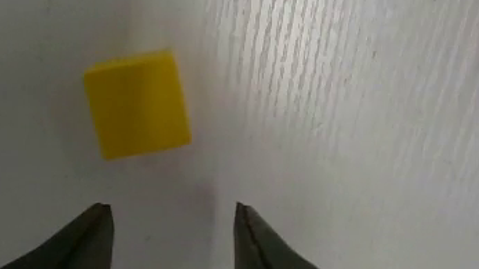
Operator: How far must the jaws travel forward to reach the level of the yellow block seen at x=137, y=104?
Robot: 21 mm.
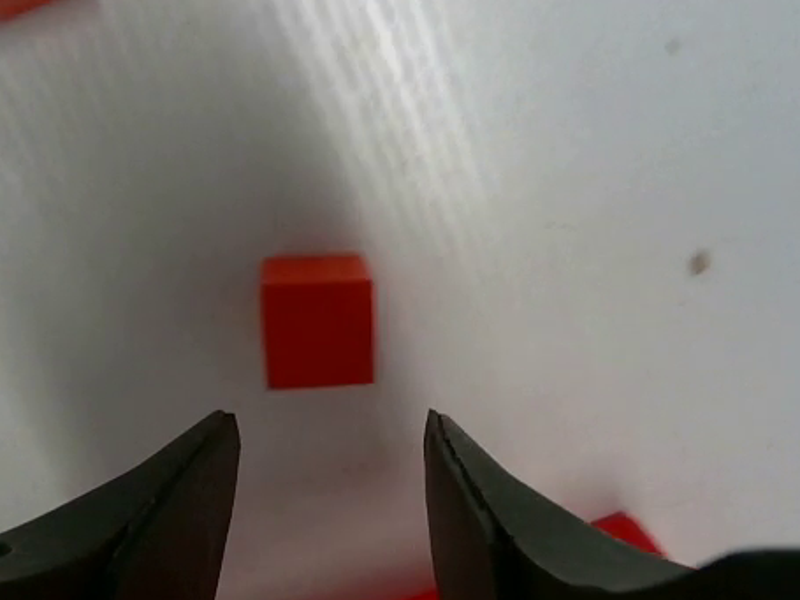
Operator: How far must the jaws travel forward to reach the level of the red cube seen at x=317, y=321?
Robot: 19 mm.
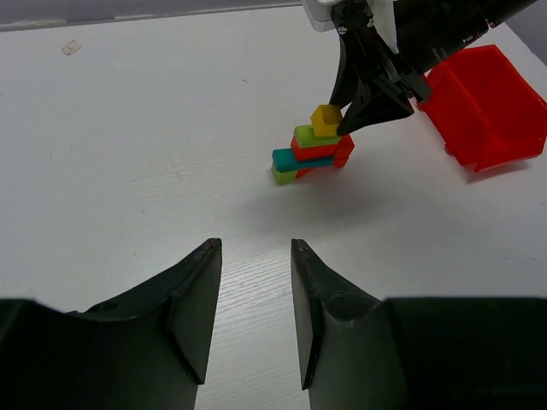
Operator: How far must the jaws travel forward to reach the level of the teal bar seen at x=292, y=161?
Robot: 226 mm.
